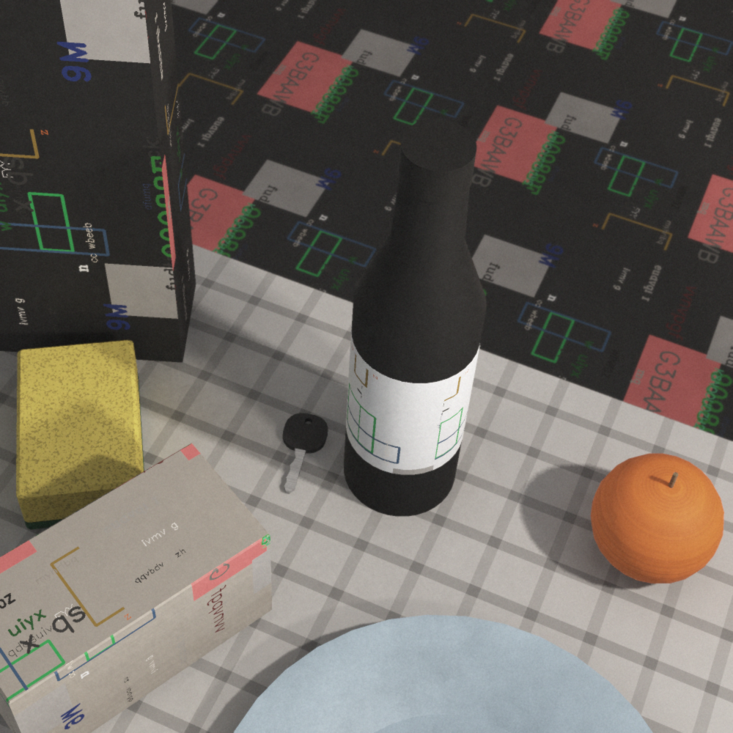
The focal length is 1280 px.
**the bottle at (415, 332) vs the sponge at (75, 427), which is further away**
I think the sponge.

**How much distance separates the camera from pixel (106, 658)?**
Roughly 54.9 cm from the viewpoint.

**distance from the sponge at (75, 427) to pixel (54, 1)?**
It's about 21.9 cm.

